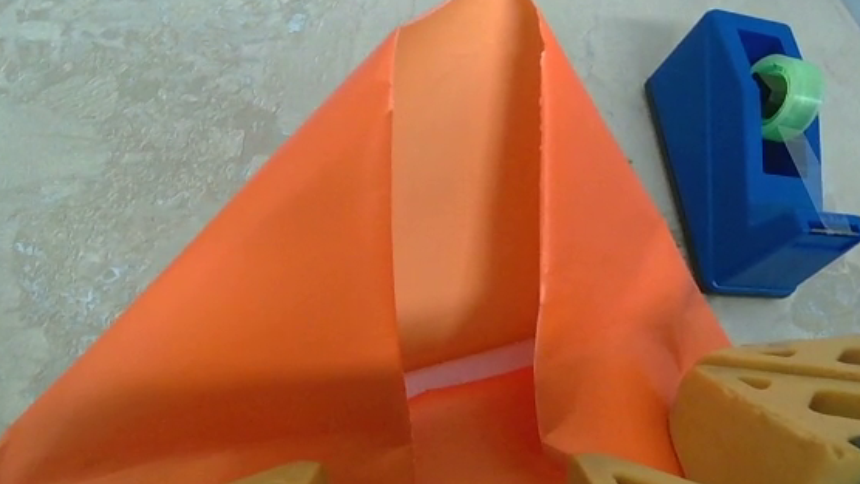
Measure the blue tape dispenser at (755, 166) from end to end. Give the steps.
Actual size ≈ 16.3 cm
Edges: (709, 11), (792, 291)
Size in the image = sqrt((792 - 709)^2 + (291 - 11)^2) = 292 px
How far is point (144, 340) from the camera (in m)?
0.082
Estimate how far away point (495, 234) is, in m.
0.100
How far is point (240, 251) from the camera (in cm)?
8.5
